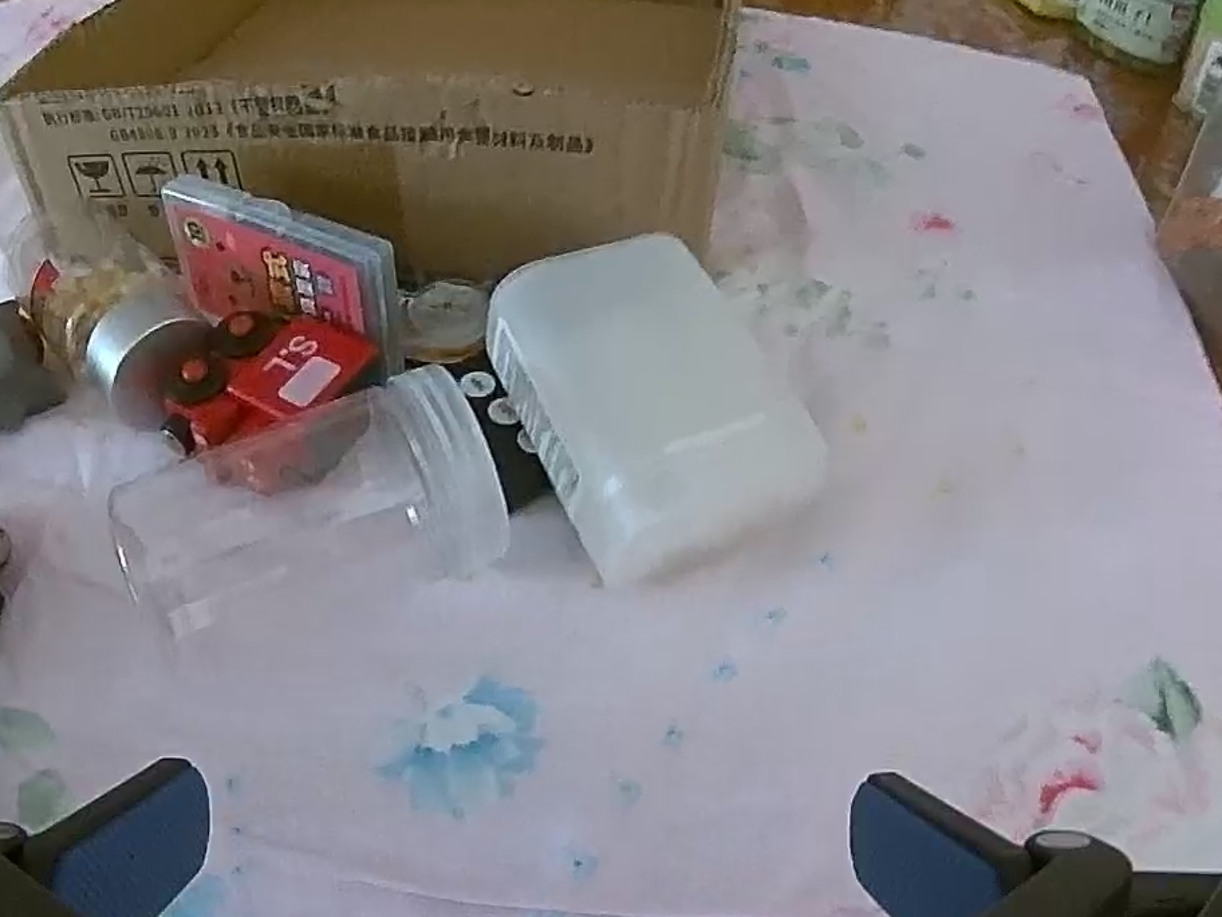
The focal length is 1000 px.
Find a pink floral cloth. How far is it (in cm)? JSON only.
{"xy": [525, 801], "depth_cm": 22.9}
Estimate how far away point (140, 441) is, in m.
0.296
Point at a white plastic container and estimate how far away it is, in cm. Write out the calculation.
Location: (659, 420)
Endpoints: (581, 250), (728, 544)
Span in pixels = √((728 - 581)² + (544 - 250)²) = 329 px
Physical span ≈ 8.8 cm
Distance from the camera = focal length · physical span / span in pixels = 1000 · 8.8 / 329 = 26.7 cm
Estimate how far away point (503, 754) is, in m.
0.237
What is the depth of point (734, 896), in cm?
21.5
